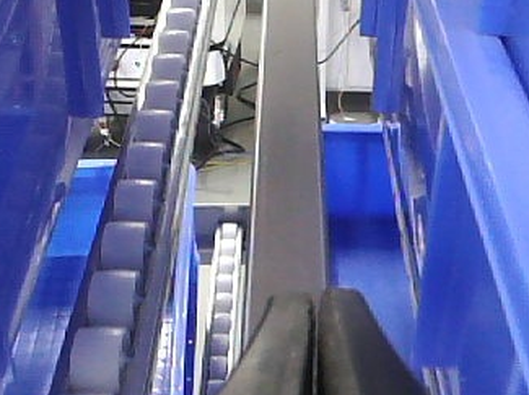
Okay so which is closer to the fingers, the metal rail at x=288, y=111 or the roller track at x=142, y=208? roller track
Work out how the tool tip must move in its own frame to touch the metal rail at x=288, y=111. 1.0 cm left, then 9.1 cm down, then 38.5 cm forward
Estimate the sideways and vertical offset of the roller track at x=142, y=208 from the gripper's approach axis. 8.3 cm left, then 10.5 cm down
